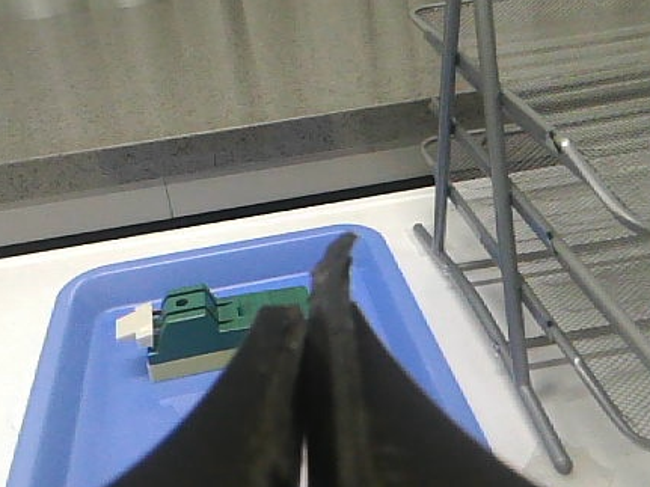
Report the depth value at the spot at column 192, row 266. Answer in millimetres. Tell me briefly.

Maybe 613 mm.

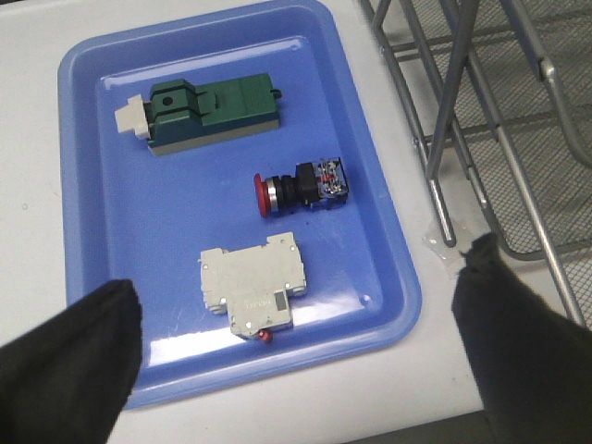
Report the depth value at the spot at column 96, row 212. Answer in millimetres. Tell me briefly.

Maybe 393 mm.

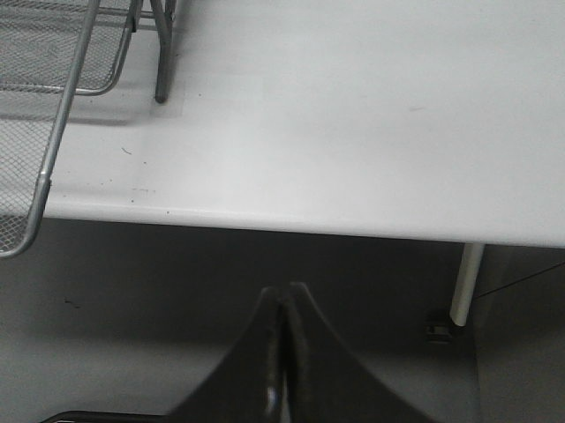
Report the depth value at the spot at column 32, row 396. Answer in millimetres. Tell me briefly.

Maybe 951 mm.

